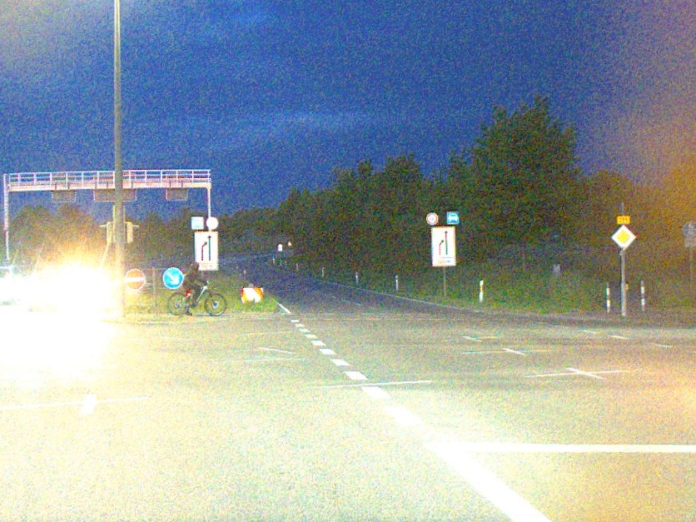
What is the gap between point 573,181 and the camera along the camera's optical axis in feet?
230

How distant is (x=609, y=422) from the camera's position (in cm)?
1429

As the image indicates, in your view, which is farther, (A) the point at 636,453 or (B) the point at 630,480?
(A) the point at 636,453

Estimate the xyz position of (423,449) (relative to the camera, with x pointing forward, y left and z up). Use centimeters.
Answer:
(1186, -66, -158)

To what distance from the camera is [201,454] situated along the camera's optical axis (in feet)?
37.5

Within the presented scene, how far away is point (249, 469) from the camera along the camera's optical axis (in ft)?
34.4

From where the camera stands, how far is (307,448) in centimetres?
1180

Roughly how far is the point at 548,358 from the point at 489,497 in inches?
625

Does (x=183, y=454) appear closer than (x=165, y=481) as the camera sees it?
No

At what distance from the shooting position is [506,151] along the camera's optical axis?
6975 cm

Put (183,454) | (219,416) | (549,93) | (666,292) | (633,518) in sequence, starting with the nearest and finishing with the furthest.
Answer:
1. (633,518)
2. (183,454)
3. (219,416)
4. (666,292)
5. (549,93)

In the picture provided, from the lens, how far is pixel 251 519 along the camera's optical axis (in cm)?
829

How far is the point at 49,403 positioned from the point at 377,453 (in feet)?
17.8

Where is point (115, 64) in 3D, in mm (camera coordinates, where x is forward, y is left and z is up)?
(41871, 7303, 5872)

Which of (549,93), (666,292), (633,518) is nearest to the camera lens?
(633,518)

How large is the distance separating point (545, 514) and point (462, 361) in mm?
15265

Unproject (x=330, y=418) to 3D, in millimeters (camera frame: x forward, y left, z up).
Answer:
(14324, 185, -1601)

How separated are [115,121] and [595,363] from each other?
22.2 m

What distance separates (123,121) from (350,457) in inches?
1256

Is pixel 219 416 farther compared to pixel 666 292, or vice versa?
pixel 666 292

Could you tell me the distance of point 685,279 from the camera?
51.6 m

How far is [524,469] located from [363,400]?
588cm

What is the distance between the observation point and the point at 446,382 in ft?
64.1
